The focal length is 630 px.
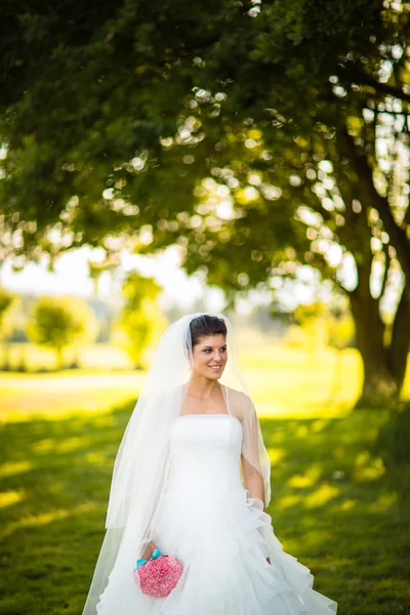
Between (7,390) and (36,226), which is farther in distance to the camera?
(7,390)

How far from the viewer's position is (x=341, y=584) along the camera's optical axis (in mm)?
6555

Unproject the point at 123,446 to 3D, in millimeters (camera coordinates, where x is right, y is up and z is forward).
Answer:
(-619, -1054, 4816)

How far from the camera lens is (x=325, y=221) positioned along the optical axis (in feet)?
49.7

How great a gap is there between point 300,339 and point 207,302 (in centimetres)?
4491

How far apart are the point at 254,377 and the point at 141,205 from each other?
3552 centimetres

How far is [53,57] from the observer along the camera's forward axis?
22.4ft

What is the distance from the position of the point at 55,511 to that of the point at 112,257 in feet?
27.0

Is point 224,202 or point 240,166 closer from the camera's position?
point 240,166

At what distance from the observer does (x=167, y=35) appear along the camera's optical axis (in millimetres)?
7090

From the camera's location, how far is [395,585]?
6.43 metres

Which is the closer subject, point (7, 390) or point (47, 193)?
point (47, 193)

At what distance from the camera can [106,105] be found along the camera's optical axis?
24.3ft

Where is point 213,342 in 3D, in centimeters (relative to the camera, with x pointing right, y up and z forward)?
(6, -26, 459)

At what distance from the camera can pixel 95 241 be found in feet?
36.9

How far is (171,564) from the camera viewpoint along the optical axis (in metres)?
4.12

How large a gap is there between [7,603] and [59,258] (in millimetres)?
7442

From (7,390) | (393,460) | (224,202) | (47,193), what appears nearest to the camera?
(47,193)

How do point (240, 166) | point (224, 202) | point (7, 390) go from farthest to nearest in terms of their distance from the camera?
point (7, 390) > point (224, 202) > point (240, 166)

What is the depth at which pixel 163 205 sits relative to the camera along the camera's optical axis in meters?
10.9

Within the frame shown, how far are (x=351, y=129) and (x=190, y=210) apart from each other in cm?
397

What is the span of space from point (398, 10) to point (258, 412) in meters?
16.5

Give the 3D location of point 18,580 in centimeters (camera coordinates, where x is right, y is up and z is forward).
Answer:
(-200, -294, 683)
